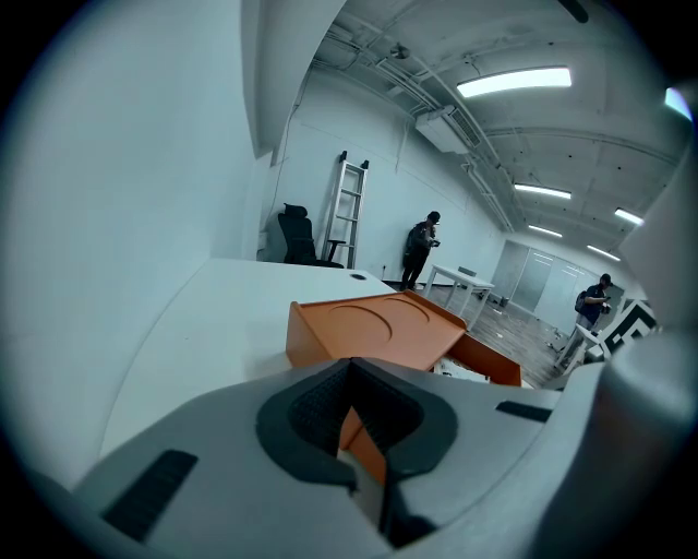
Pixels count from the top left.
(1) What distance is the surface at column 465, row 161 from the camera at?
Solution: 301.2 centimetres
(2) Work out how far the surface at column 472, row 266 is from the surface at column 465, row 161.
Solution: 336.6 centimetres
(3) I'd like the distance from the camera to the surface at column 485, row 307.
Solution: 351.8 centimetres
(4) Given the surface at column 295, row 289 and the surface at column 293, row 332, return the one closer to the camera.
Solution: the surface at column 293, row 332
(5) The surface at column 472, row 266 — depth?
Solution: 484.4 centimetres
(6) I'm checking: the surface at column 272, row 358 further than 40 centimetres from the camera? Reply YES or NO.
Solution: NO
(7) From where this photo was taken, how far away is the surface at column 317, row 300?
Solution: 38.5 centimetres
